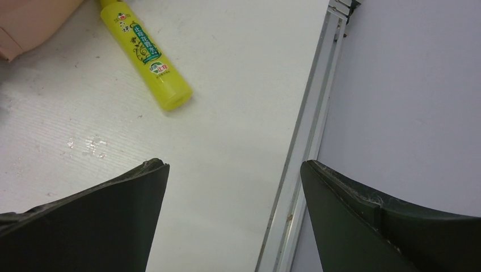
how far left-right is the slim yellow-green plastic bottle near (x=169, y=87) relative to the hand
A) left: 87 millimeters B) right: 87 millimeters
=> A
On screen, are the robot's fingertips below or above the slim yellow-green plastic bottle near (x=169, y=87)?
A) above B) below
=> B
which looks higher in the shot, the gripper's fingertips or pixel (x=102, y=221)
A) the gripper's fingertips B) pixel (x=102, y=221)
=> A
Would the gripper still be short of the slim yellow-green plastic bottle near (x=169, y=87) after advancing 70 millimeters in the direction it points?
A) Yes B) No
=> A
